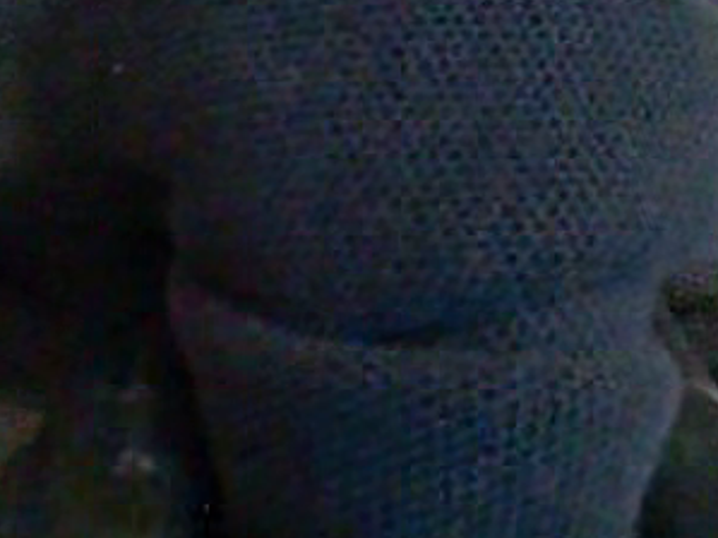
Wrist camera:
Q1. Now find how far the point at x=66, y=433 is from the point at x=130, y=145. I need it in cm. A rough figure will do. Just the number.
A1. 2

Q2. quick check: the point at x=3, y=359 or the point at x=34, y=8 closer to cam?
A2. point at x=34, y=8

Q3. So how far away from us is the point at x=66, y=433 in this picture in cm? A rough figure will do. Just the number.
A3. 7

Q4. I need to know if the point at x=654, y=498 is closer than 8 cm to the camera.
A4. yes

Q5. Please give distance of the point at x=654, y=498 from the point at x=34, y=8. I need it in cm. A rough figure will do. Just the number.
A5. 5

